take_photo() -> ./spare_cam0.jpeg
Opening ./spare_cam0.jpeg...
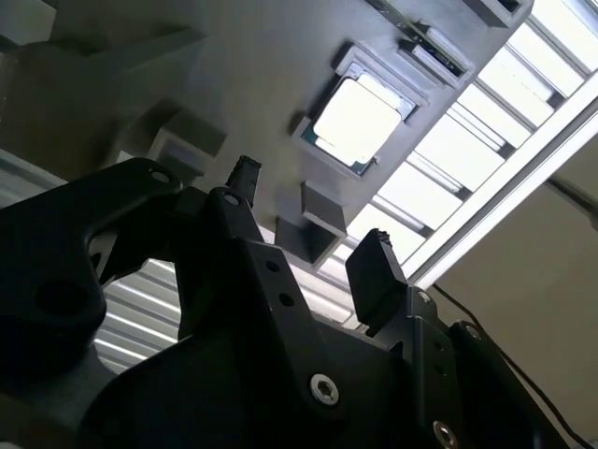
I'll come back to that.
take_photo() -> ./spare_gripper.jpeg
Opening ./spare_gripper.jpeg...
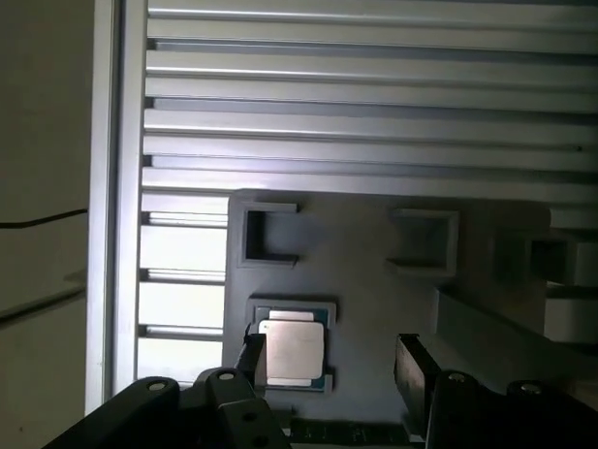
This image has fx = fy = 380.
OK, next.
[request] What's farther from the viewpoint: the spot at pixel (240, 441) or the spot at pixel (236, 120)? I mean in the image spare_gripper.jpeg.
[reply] spot at pixel (236, 120)
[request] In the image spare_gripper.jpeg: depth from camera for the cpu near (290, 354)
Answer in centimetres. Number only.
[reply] 24.3
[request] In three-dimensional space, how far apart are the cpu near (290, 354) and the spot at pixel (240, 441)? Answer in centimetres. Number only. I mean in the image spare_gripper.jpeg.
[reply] 17.0
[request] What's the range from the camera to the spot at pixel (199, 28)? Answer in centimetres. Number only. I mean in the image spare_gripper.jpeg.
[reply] 26.2
